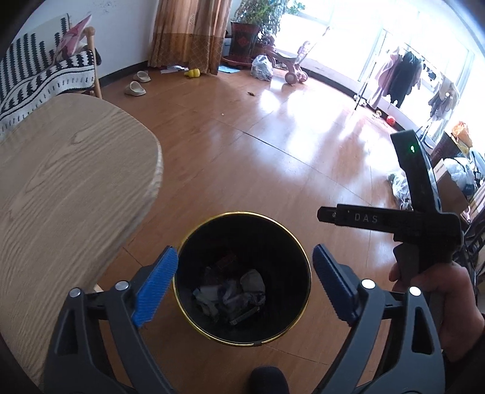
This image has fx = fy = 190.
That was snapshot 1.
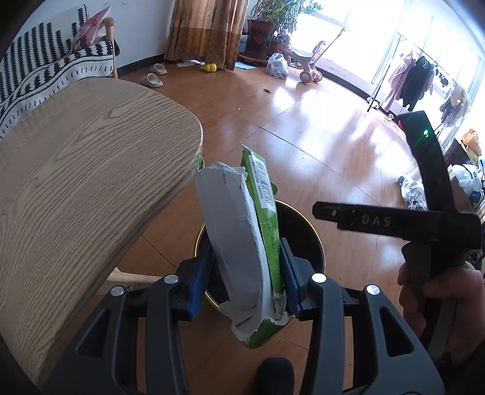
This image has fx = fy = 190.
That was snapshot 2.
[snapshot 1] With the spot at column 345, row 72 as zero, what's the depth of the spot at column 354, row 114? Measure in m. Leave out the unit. -0.37
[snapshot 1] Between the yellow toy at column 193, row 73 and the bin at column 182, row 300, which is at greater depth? yellow toy
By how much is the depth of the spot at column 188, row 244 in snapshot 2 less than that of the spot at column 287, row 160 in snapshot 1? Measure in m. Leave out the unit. 0.34
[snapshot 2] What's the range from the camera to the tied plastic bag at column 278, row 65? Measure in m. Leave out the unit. 1.59
